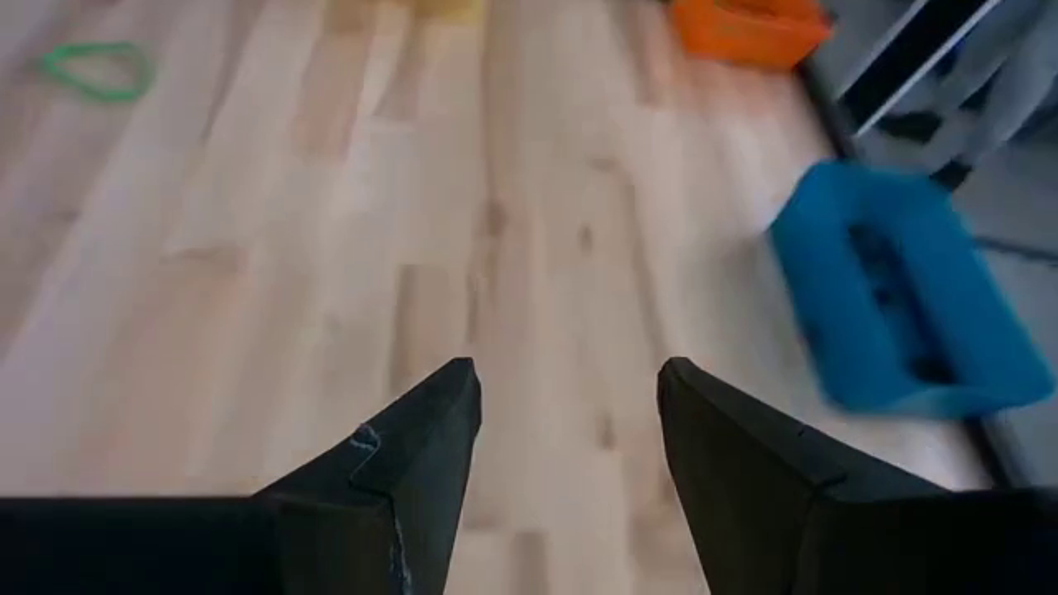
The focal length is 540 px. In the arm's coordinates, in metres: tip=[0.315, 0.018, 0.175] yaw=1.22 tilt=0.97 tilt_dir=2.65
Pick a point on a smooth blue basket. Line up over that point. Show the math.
Smooth blue basket: pixel (923, 352)
Spot straight below the gripper: (467, 541)
Gap right in the picture ≈ 0.341 m
Gap up in the picture ≈ 0.146 m
Picture right, in the arm's axes = (cos(yaw), sin(yaw)) = (cos(1.22), sin(1.22)) = (0.344, 0.939)
Picture up, in the arm's axes = (-sin(yaw), cos(yaw)) = (-0.939, 0.344)
Move = gap right · picture right + gap up · picture up = 0.341 · (0.344, 0.939) + 0.146 · (-0.939, 0.344) = (-0.020, 0.370) m
Goal = tip + move = (0.315, 0.018) + (-0.020, 0.370) = (0.295, 0.388) m
Distance to move = √((-0.020)² + 0.370²) = 0.371 m
Lined up before the move (within 0.02 m)? 0.371 ≥ 0.02, so no
